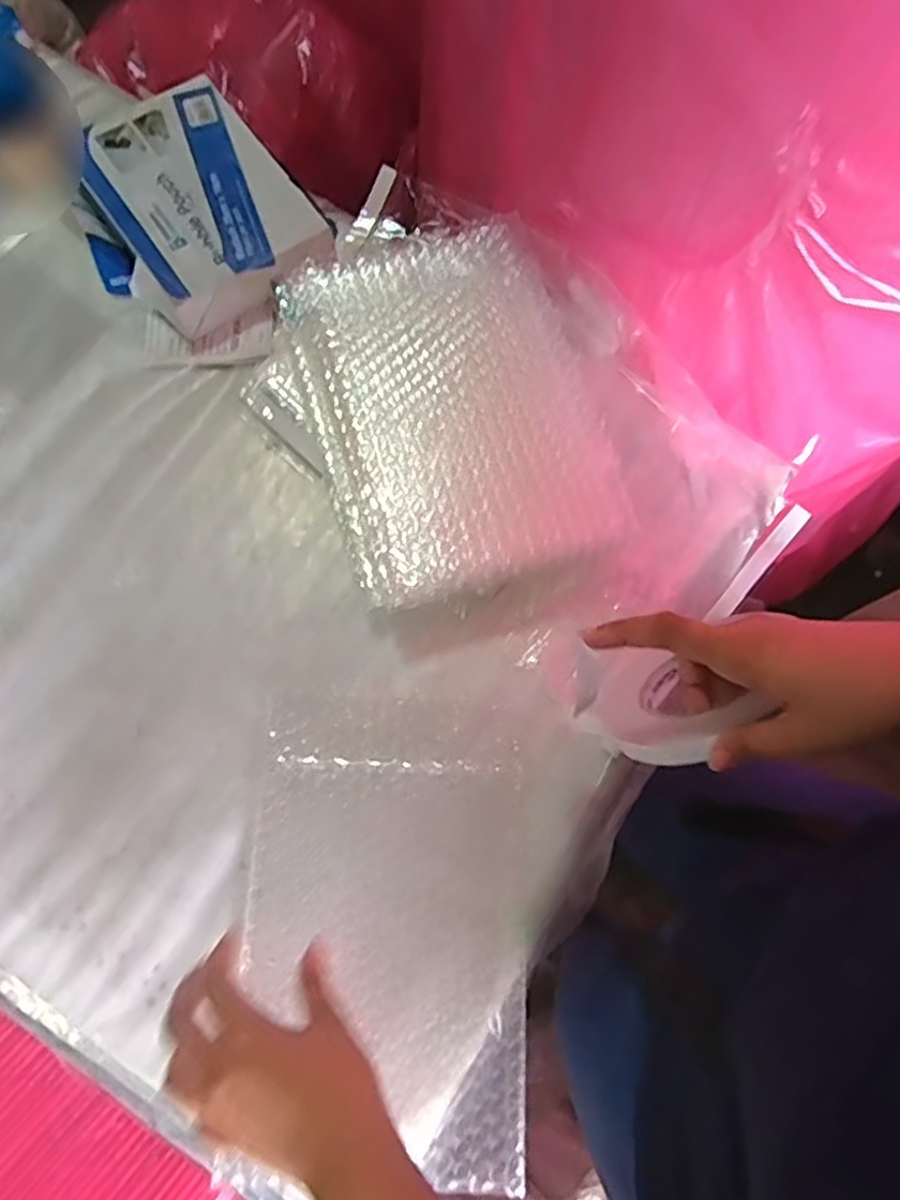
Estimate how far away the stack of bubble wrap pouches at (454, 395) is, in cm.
57.9
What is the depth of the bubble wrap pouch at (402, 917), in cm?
48.8
